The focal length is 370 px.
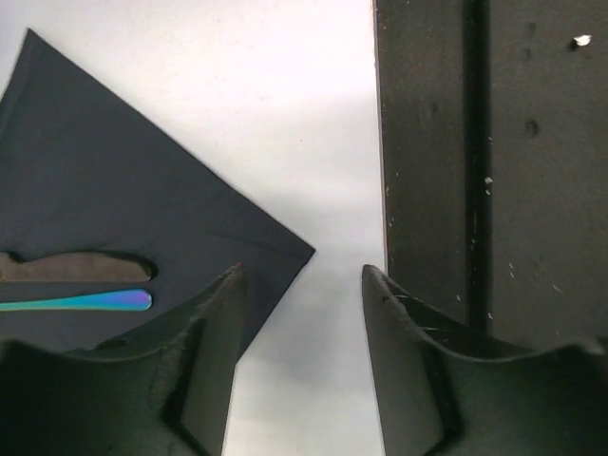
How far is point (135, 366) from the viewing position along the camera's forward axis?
0.169 feet

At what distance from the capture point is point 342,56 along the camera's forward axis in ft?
0.498

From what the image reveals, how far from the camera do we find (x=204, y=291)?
115 mm

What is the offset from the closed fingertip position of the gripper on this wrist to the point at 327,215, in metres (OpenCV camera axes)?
(0.011, -0.025, 0.014)

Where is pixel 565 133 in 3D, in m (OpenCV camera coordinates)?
(0.093, -0.035, 0.132)

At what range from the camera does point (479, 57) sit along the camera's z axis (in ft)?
0.452

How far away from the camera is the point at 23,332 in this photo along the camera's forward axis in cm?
23.1

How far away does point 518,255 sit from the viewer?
14.3cm

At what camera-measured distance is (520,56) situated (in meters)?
0.132

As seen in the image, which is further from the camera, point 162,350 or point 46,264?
point 46,264

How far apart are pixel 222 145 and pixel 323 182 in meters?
0.051

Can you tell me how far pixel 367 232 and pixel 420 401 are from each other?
96mm

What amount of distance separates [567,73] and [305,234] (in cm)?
11.5

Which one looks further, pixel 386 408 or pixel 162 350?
pixel 386 408

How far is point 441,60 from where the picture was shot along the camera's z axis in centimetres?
14.0

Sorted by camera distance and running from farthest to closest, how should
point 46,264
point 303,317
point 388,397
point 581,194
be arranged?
point 46,264 → point 303,317 → point 581,194 → point 388,397

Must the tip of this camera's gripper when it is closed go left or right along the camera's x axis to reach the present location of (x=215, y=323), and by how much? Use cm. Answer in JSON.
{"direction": "left", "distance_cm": 2.2}

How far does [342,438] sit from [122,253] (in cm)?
14.8

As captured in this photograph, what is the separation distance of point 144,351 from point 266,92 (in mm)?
127

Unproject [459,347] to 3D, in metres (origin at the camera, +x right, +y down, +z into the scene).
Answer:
(0.029, 0.022, 0.071)

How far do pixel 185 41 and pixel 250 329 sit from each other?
0.139m

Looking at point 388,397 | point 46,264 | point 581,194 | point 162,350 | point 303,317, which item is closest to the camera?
point 162,350

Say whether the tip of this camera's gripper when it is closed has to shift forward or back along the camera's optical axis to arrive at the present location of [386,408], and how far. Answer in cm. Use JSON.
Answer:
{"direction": "back", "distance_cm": 5.0}

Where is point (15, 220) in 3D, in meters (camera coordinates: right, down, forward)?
(-0.173, -0.006, 0.217)

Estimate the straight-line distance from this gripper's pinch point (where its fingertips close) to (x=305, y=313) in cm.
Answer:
3.1

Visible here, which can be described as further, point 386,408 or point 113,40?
point 113,40

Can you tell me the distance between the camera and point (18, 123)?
0.205 m
